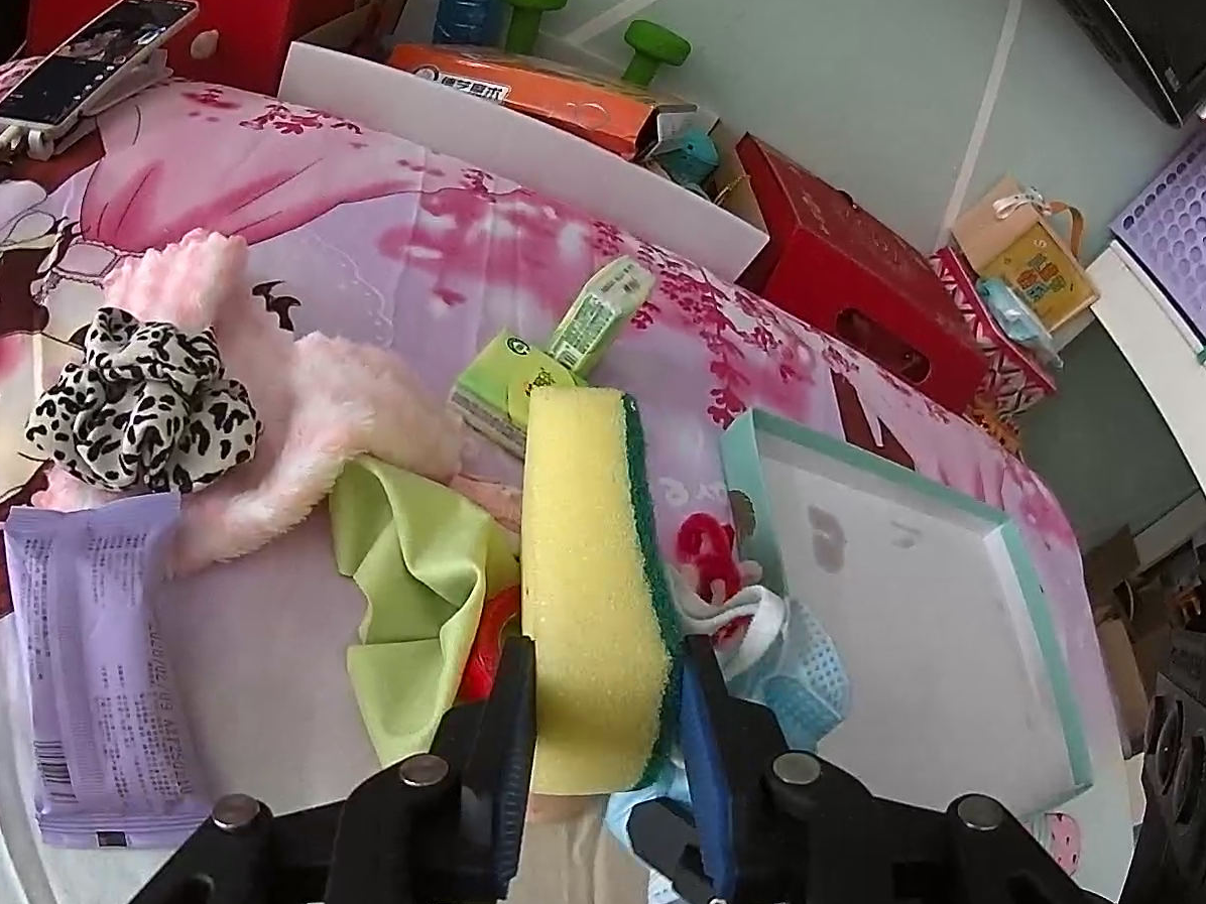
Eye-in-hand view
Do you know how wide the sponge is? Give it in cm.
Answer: approximately 3.1 cm
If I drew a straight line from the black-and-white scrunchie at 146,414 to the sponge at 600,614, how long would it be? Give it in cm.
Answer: approximately 13.6 cm
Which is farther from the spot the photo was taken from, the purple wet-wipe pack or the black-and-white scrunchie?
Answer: the black-and-white scrunchie
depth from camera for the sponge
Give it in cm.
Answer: approximately 12.5 cm
